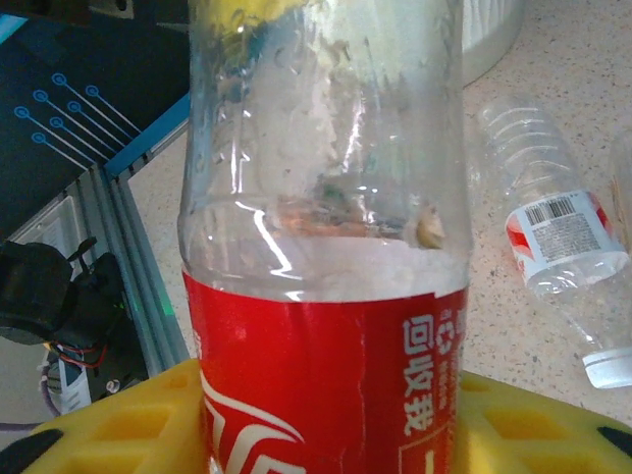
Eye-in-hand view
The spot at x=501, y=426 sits 2.8 in from the camera.
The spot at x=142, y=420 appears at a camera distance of 2.8 in.
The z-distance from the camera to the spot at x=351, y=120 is 2.4 in.
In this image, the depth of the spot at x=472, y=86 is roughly 16.4 in.
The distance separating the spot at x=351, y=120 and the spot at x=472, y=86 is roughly 16.4 in.
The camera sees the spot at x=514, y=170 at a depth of 11.5 in.
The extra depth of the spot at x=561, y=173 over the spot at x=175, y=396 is 7.9 in.
